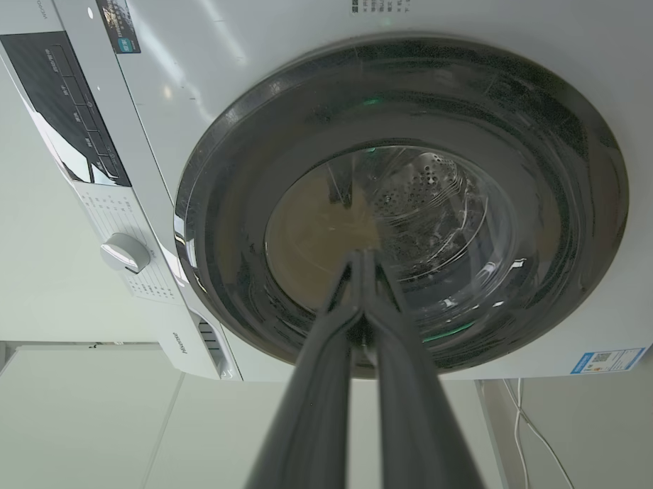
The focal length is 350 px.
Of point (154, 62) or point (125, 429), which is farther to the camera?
point (125, 429)

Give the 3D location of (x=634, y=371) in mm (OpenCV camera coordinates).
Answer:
(592, 246, 611)

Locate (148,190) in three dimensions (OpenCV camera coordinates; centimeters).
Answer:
(-21.0, -6.4, 43.1)

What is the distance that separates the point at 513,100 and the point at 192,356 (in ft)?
1.949

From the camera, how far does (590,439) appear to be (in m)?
0.749

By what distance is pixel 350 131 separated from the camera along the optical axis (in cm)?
31.5

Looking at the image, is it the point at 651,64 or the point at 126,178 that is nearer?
the point at 651,64

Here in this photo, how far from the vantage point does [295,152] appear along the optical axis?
331mm

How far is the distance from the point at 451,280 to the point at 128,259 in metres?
0.449

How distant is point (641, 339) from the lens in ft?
1.760

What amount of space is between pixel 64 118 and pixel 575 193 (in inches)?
21.69

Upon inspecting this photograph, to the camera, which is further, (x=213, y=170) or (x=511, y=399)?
(x=511, y=399)

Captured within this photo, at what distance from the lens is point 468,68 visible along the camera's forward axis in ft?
0.893

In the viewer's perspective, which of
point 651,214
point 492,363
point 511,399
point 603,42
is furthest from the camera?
point 511,399

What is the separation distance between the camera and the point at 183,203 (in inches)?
14.99

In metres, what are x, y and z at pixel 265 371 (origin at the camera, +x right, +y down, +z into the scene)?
(-0.103, 0.214, 0.607)

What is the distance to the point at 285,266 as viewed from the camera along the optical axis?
47.8 centimetres

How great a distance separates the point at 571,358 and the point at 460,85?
0.535 meters

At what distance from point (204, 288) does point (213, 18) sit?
297mm

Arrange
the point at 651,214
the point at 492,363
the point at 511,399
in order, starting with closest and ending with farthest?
the point at 651,214 → the point at 492,363 → the point at 511,399

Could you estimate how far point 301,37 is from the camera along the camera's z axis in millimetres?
296

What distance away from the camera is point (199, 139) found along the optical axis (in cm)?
37.2

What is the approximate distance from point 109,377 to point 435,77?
1.658 metres
